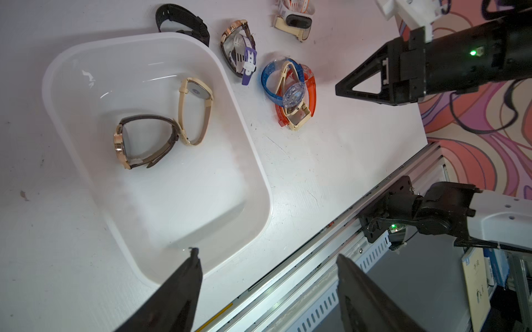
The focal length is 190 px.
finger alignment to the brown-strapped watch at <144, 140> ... 15.7 centimetres to the left, 0.5 centimetres up.
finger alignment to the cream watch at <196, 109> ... 10.2 centimetres to the left, 3.2 centimetres up.
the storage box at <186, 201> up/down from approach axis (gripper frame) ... 7.1 centimetres down.
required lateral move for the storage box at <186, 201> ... Left.
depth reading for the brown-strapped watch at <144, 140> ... 23.7 centimetres.
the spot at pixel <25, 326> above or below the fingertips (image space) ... Below.
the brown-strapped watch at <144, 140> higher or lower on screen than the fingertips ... Higher.
